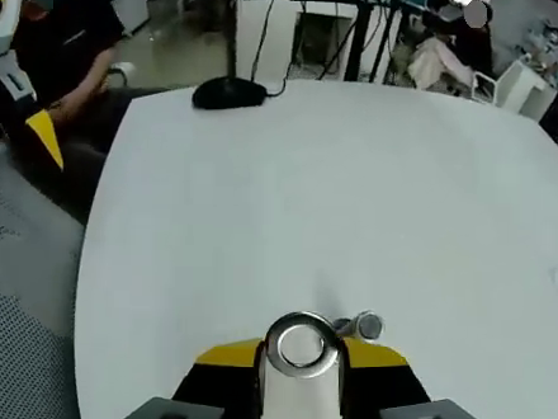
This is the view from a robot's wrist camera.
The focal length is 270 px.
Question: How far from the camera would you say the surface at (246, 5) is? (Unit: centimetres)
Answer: The surface at (246, 5) sits about 156.8 centimetres away.

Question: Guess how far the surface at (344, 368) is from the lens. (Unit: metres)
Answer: Roughly 0.083 metres.

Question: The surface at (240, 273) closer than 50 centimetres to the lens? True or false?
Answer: True.

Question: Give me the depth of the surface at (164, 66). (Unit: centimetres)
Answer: That's 225.5 centimetres.

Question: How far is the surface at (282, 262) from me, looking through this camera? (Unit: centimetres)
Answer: About 23.4 centimetres.

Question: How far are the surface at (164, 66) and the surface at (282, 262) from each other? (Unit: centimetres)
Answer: Roughly 277.1 centimetres.

